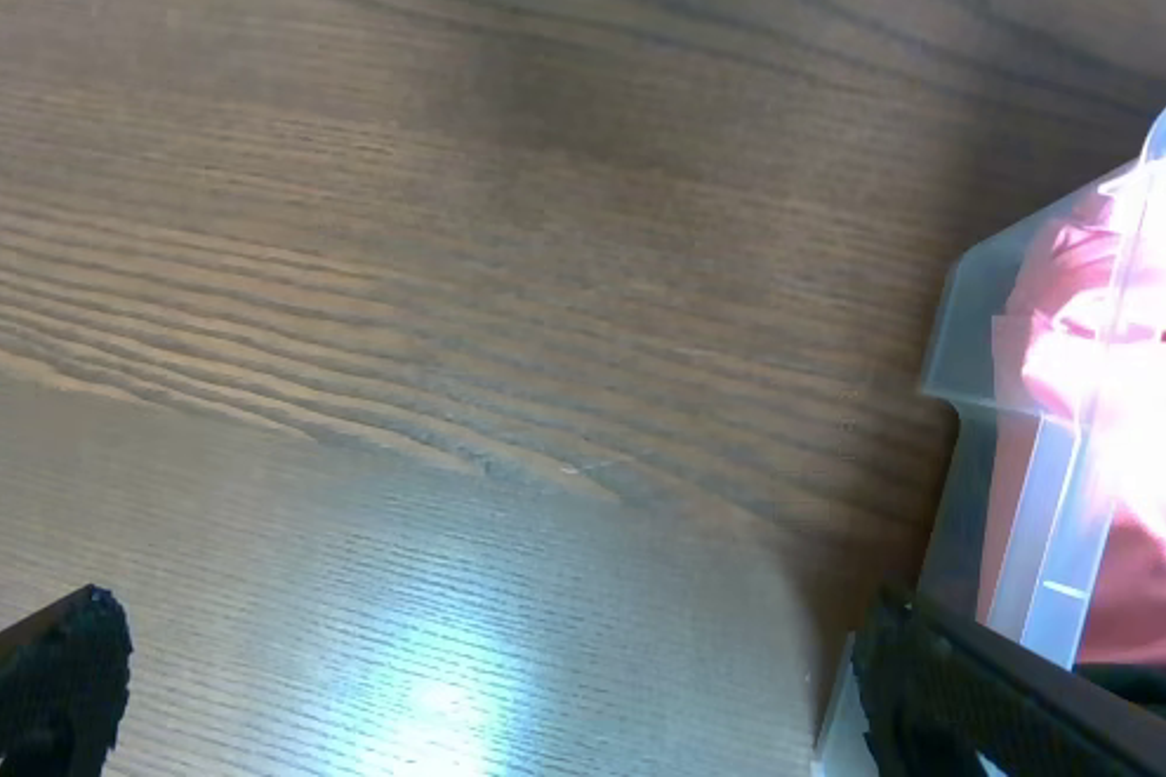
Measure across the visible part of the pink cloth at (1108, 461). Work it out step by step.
Real span ≈ 13.6 cm
Endpoints: (1108, 187), (1108, 660)
Span in pixels = 660 - 187 = 473 px
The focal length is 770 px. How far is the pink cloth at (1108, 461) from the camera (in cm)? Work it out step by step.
Distance = focal length · real span / span in pixels = 770 · 13.6 / 473 = 22.1 cm
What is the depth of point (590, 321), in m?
0.33
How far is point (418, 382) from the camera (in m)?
0.34
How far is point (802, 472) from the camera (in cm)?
32.1
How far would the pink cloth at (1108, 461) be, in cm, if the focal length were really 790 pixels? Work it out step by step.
Distance = focal length · real span / span in pixels = 790 · 13.6 / 473 = 22.7 cm
